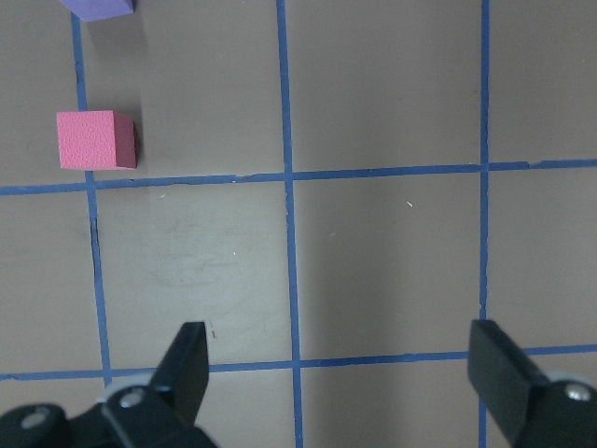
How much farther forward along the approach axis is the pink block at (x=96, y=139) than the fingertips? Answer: 318 mm
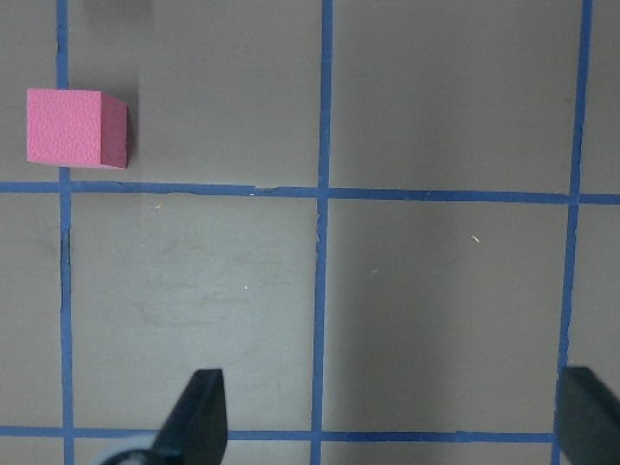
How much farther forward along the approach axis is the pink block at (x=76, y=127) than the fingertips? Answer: 307 mm
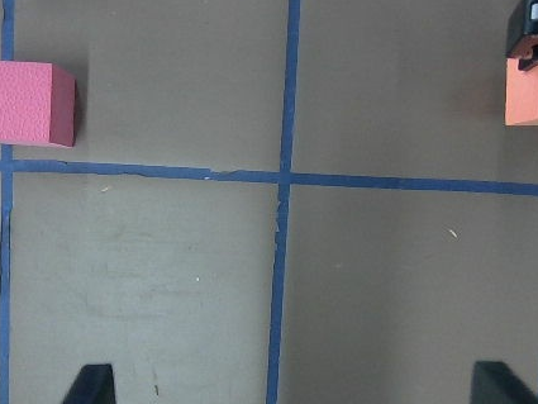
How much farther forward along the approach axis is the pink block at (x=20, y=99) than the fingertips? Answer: 304 mm
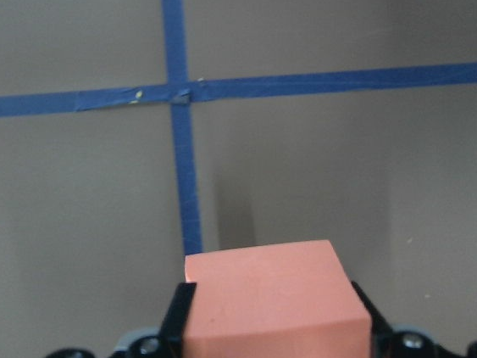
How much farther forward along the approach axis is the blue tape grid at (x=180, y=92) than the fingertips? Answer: 42 mm
